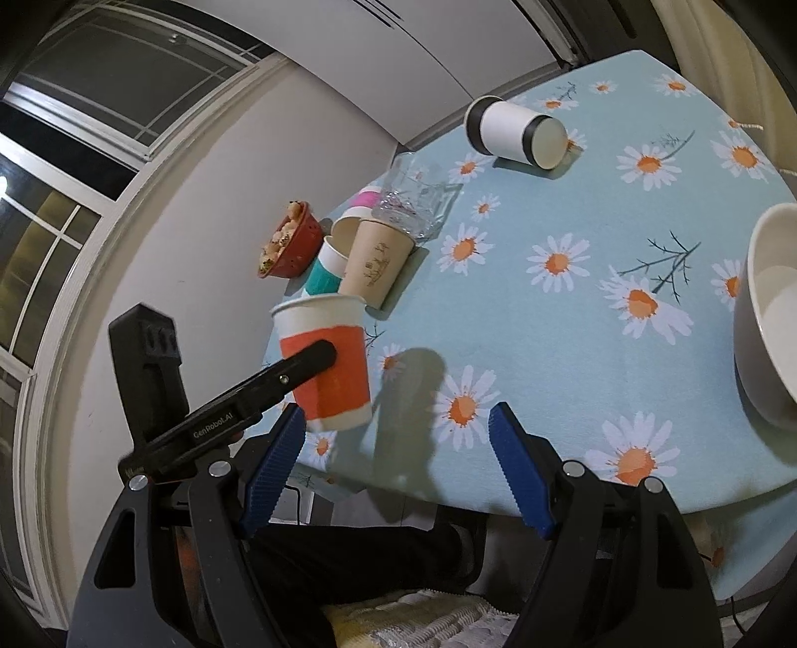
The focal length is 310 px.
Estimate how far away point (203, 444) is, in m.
0.132
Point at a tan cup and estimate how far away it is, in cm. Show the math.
Position in the image: (380, 250)
Opposite edges: (350, 252), (398, 273)
Span in the image = √((398 - 350)² + (273 - 252)²) = 52 px
Physical span ≈ 5.7 cm
Depth = focal length × physical span / span in the image = 310 × 5.7 / 52 = 34.0 cm
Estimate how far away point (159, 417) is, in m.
0.137
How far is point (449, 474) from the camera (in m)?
0.205
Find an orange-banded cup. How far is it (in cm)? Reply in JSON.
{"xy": [336, 401], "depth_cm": 19.7}
